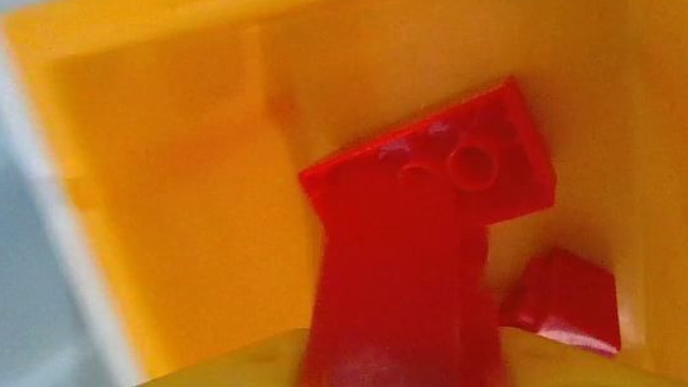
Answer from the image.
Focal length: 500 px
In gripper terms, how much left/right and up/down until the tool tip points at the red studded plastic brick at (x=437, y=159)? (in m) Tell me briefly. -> Slide 0.009 m to the right and 0.021 m up.
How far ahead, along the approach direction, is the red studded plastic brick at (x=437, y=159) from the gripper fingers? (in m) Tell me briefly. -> Something like 0.040 m.
